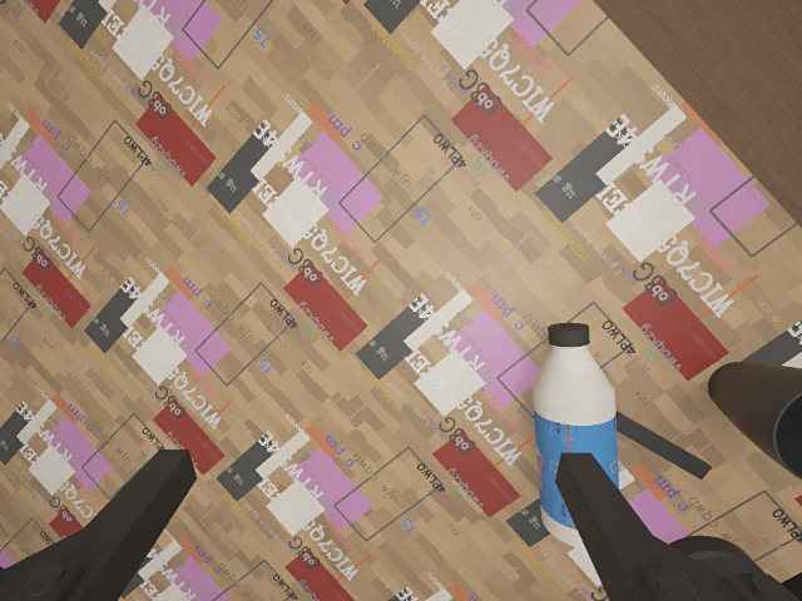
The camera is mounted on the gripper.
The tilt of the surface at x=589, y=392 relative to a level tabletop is 30 degrees.
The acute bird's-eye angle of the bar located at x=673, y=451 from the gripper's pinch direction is 29 degrees.
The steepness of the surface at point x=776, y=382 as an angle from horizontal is 84 degrees.
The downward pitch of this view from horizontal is 78 degrees.
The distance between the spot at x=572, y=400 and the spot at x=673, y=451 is 128 mm.
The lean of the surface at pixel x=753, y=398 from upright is 7 degrees.
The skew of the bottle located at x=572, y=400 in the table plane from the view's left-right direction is 84 degrees.
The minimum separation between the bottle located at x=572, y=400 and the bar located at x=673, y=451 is 12 mm.
